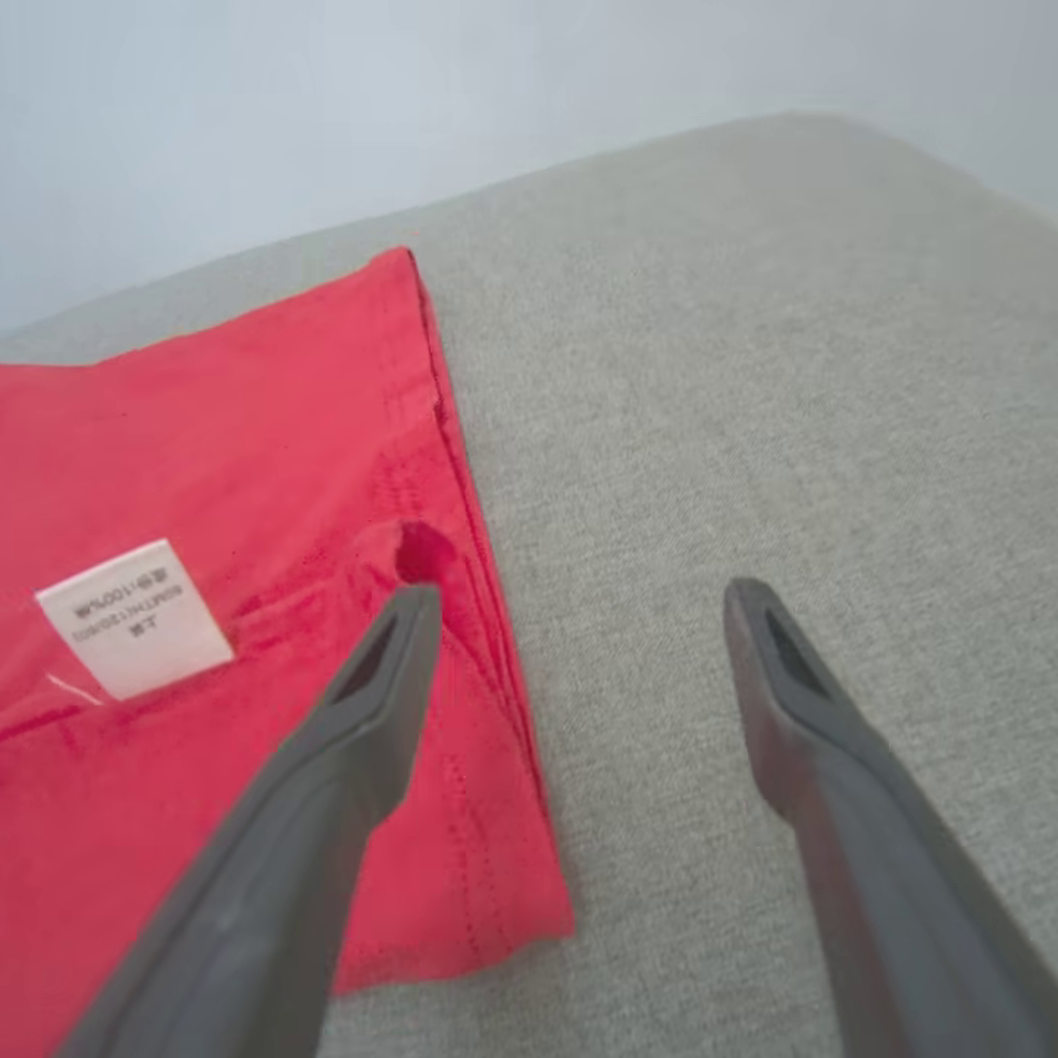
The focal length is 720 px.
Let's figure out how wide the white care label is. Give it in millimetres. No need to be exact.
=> Approx. 25 mm.
